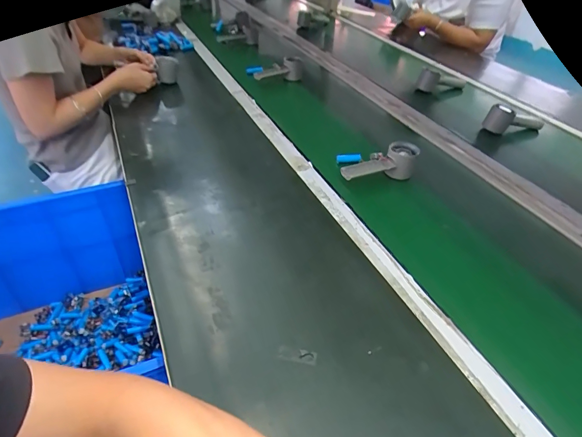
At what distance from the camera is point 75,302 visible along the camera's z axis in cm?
89.2

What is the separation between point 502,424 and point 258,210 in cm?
43.8

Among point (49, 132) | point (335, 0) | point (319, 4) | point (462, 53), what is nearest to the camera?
point (49, 132)

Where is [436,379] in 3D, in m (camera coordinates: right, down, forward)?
(0.161, 0.179, 0.408)

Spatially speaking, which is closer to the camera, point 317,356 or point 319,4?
point 317,356

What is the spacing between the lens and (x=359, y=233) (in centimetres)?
58.6

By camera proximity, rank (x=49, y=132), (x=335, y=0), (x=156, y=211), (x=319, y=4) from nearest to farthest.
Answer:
(x=156, y=211) → (x=49, y=132) → (x=335, y=0) → (x=319, y=4)

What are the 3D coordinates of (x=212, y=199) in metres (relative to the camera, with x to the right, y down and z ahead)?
(-0.132, -0.033, 0.620)

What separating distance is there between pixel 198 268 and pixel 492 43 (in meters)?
1.548

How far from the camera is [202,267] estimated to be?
519 millimetres

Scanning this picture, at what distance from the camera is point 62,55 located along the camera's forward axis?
75.7 cm

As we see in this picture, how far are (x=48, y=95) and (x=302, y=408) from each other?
0.731 meters

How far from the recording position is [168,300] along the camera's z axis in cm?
47.7

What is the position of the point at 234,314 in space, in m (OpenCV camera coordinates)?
(-0.071, 0.120, 0.460)

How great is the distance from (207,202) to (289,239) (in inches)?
6.04

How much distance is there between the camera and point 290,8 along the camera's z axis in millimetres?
2290

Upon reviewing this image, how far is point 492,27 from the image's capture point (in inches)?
55.97

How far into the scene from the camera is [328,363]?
421 mm

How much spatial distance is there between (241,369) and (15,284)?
26.46 inches

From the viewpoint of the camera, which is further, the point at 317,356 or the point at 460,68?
the point at 460,68

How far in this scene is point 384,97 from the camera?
40.19 inches

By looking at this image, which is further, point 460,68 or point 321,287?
point 460,68

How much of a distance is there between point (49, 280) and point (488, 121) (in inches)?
42.55
